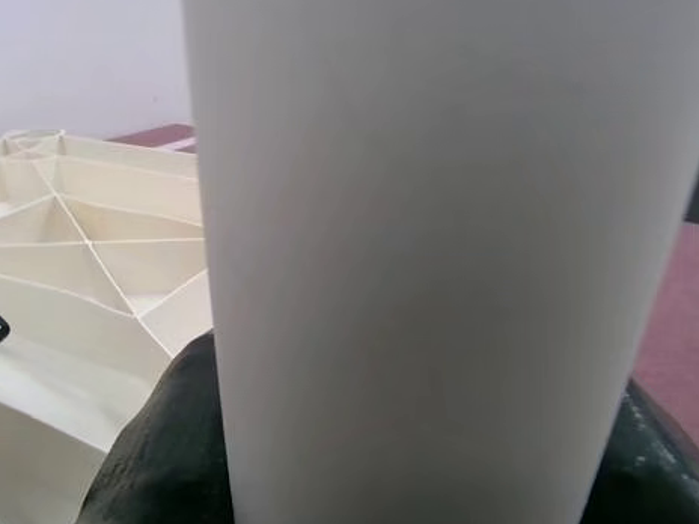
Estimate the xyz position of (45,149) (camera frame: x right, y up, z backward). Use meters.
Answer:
(-0.256, 0.094, -0.499)

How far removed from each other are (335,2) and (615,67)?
22 millimetres

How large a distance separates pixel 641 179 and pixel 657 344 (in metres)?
0.307

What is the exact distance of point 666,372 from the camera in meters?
0.300

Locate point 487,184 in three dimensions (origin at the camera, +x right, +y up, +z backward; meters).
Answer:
(0.011, 0.006, -0.051)

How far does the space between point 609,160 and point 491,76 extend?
0.042 feet

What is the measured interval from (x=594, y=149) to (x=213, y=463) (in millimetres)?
45

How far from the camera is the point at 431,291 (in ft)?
0.182

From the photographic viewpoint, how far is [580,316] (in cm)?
5.8

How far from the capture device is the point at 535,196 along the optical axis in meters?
0.052

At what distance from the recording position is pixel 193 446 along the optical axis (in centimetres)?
5.9

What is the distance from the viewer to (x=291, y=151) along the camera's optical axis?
0.053 m

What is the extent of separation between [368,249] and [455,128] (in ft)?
0.042

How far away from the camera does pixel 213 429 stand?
61mm

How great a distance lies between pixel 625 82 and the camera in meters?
0.049

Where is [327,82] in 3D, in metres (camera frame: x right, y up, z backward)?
(-0.002, 0.015, -0.050)

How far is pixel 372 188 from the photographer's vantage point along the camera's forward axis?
2.06 inches
